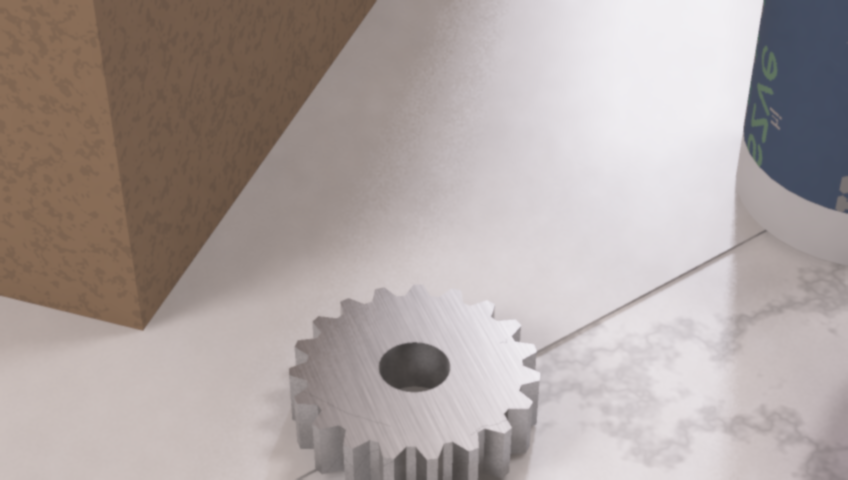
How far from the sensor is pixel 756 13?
1.522ft

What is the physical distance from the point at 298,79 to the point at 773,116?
0.127m

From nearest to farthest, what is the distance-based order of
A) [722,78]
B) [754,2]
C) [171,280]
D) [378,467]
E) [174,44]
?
[378,467] → [174,44] → [171,280] → [722,78] → [754,2]

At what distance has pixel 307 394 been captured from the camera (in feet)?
1.060

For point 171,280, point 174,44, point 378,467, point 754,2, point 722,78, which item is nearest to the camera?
point 378,467

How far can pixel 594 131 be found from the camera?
41.8 cm

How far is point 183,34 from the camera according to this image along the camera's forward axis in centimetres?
34.5

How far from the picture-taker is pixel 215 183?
0.380m

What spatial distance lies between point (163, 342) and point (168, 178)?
0.121 feet

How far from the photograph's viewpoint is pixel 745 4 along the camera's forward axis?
0.468m

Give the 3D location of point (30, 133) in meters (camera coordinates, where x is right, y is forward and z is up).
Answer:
(-0.082, 0.331, 0.022)

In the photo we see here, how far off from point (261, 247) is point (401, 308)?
52 mm

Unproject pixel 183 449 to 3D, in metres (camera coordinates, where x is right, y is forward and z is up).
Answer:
(-0.050, 0.329, -0.044)

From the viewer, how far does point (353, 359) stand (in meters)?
0.331

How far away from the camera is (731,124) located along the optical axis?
0.420m

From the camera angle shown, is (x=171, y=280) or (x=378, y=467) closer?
(x=378, y=467)

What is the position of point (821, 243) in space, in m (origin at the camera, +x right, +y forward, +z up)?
(0.094, 0.375, -0.001)

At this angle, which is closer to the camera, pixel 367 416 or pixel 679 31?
pixel 367 416

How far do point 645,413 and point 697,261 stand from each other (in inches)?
2.07

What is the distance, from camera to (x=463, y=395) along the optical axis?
12.71 inches

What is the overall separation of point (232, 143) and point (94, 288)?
0.176 ft

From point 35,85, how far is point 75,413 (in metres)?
0.071
